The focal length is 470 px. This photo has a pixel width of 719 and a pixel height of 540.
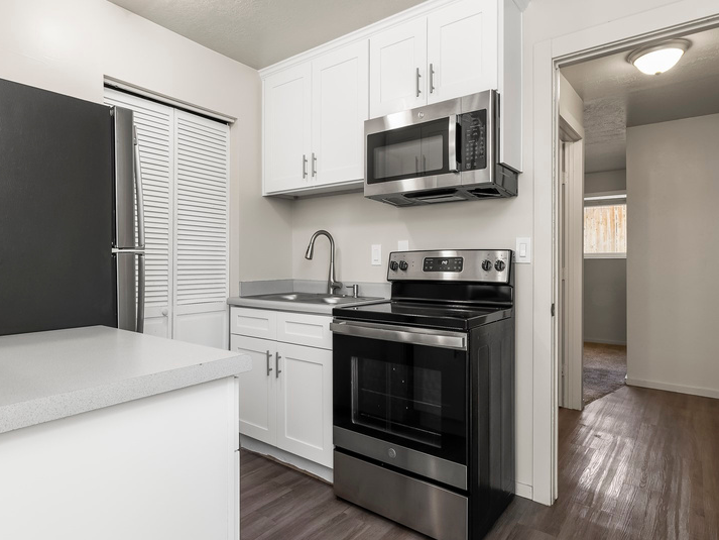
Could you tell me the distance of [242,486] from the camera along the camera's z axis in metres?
2.36

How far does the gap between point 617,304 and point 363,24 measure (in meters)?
5.64

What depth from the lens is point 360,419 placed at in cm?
218

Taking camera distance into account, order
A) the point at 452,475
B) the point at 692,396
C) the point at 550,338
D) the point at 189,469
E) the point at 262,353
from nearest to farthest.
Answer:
the point at 189,469 < the point at 452,475 < the point at 550,338 < the point at 262,353 < the point at 692,396

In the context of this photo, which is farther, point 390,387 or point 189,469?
point 390,387

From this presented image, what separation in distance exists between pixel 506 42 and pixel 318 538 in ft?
7.62

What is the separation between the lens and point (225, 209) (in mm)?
3025

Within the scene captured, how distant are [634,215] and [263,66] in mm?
3584

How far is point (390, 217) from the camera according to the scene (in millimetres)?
2915

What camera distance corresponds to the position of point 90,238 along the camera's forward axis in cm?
143

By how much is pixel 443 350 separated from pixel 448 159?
88 centimetres

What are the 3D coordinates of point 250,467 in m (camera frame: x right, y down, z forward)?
(-0.61, 1.10, 2.60)

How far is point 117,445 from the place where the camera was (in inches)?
31.4

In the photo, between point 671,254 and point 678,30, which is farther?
point 671,254

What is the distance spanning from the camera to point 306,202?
11.1ft

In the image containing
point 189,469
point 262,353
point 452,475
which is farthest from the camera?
point 262,353

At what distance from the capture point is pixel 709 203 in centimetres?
411

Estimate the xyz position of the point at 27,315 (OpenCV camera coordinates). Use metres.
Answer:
(-0.93, 0.13, 1.28)

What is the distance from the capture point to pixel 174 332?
268 centimetres

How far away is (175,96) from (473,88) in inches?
65.9

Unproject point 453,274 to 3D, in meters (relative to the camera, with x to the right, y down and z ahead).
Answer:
(0.48, 0.02, 2.47)

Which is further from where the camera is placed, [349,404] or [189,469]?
[349,404]

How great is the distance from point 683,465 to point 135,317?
2.96 meters
